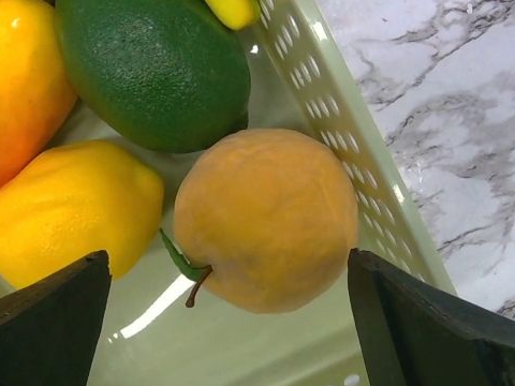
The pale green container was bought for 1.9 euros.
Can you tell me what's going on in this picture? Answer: Two dark gripper fingers reach toward an orange fruit with a stem and leaf, which sits in a pale green container with other yellow, orange and dark green fruits.
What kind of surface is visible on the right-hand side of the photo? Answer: White and gray marble-patterned surface
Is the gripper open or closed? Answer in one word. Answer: Open
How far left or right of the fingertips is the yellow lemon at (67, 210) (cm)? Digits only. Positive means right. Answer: -6
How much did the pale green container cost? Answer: 1.9 euros
